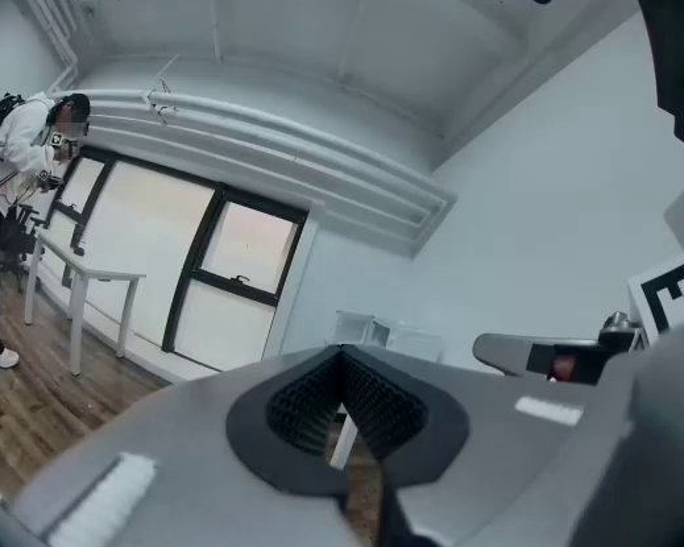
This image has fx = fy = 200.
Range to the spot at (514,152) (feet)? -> 2.7 feet
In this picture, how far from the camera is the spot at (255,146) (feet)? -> 4.4 feet
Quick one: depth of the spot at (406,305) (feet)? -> 5.4 feet
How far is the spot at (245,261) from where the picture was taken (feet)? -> 5.7 feet
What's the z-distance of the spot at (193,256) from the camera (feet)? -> 5.2 feet
